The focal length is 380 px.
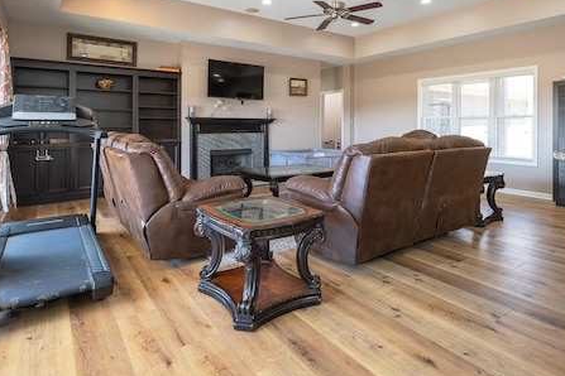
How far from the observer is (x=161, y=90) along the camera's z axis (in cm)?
674

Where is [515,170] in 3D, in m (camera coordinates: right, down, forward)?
(4.00, -0.30, 6.36)

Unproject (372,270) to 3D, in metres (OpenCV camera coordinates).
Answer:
(0.70, 0.64, 2.93)

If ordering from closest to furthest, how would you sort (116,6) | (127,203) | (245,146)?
(127,203)
(116,6)
(245,146)

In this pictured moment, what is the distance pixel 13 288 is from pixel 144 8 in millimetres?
4755

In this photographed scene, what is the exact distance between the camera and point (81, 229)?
338 cm

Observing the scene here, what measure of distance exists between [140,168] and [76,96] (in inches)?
160

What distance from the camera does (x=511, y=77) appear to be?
6.19m

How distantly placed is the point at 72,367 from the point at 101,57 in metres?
5.65

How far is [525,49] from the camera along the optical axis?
592 centimetres

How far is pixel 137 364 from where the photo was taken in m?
1.79

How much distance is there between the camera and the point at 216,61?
6.83m

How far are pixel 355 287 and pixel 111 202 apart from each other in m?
3.00

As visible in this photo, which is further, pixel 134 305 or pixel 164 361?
pixel 134 305

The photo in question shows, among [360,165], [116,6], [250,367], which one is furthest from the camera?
[116,6]

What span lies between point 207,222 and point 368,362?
1234 mm

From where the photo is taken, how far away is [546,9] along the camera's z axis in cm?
507

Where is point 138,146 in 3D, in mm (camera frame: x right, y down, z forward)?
(-1103, -320, 2904)

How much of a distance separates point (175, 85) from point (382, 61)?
14.7 feet

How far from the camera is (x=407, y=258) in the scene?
10.5 ft

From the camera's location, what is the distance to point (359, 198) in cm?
272

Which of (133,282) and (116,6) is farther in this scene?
(116,6)

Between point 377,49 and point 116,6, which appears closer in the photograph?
point 116,6
